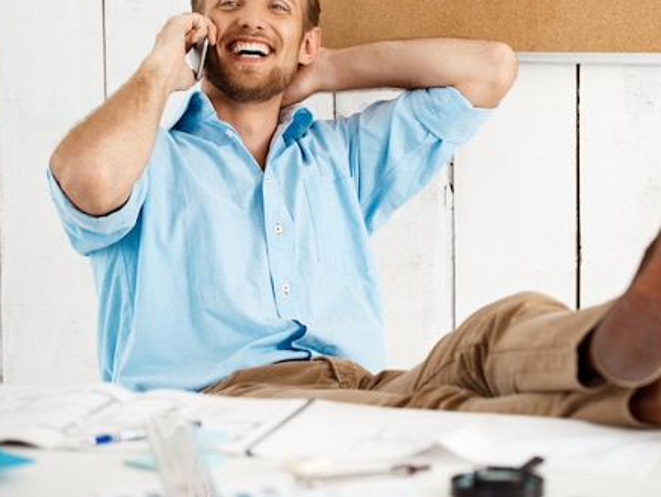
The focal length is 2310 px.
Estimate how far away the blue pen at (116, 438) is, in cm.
226.0
